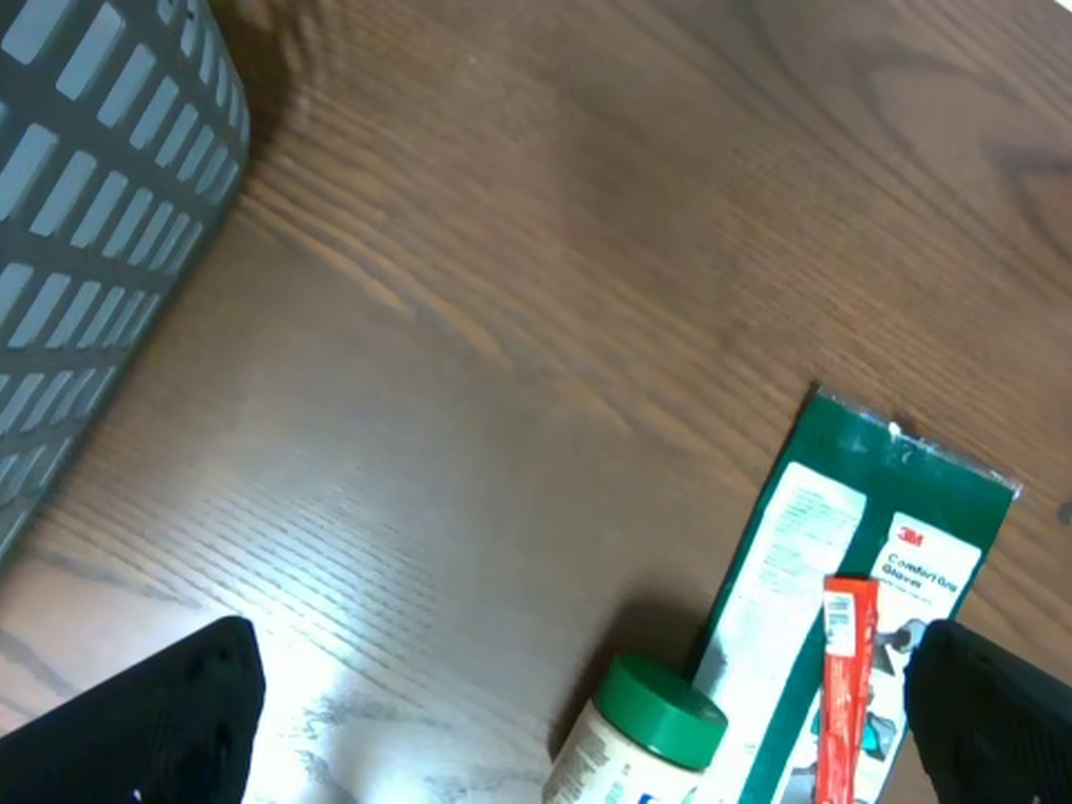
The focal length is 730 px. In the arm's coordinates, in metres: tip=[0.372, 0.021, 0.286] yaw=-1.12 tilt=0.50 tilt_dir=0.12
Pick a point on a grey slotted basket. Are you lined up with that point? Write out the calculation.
Grey slotted basket: pixel (54, 121)
Where the gripper would land: (479, 473)
Error right in the picture ≈ -0.119 m
Error up in the picture ≈ 0.108 m
Picture right, in the arm's axes = (cos(yaw), sin(yaw)) = (cos(-1.12), sin(-1.12)) = (0.436, -0.900)
Picture up, in the arm's axes = (-sin(yaw), cos(yaw)) = (0.900, 0.436)
Move = error right * picture right + error up * picture up = -0.119 * (0.436, -0.900) + 0.108 * (0.900, 0.436) = (0.045, 0.154) m
Target = tip + move = (0.372, 0.021) + (0.045, 0.154) = (0.417, 0.175) m
Length of the move = sqrt(0.045^2 + 0.154^2) = 0.160 m
Lined up (within 0.02 m)? 0.160 >= 0.02, so no
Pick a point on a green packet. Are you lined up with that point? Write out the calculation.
Green packet: pixel (878, 510)
Where the gripper would land: (479, 473)
Error right in the picture ≈ 0.223 m
Error up in the picture ≈ -0.020 m
Picture right, in the arm's axes = (cos(yaw), sin(yaw)) = (cos(-1.12), sin(-1.12)) = (0.436, -0.900)
Picture up, in the arm's axes = (-sin(yaw), cos(yaw)) = (0.900, 0.436)
Move = error right * picture right + error up * picture up = 0.223 * (0.436, -0.900) + (-0.020) * (0.900, 0.436) = (0.079, -0.209) m
Target = tip + move = (0.372, 0.021) + (0.079, -0.209) = (0.451, -0.188) m
Length of the move = sqrt(0.079^2 + (-0.209)^2) = 0.223 m
Lined up (within 0.02 m)? 0.223 >= 0.02, so no
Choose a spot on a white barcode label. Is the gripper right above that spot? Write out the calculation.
White barcode label: pixel (838, 604)
Where the gripper would land: (479, 473)
Error right in the picture ≈ 0.197 m
Error up in the picture ≈ -0.072 m
Picture right, in the arm's axes = (cos(yaw), sin(yaw)) = (cos(-1.12), sin(-1.12)) = (0.436, -0.900)
Picture up, in the arm's axes = (-sin(yaw), cos(yaw)) = (0.900, 0.436)
Move = error right * picture right + error up * picture up = 0.197 * (0.436, -0.900) + (-0.072) * (0.900, 0.436) = (0.021, -0.209) m
Target = tip + move = (0.372, 0.021) + (0.021, -0.209) = (0.393, -0.188) m
Length of the move = sqrt(0.021^2 + (-0.209)^2) = 0.210 m
Lined up (within 0.02 m)? 0.210 >= 0.02, so no
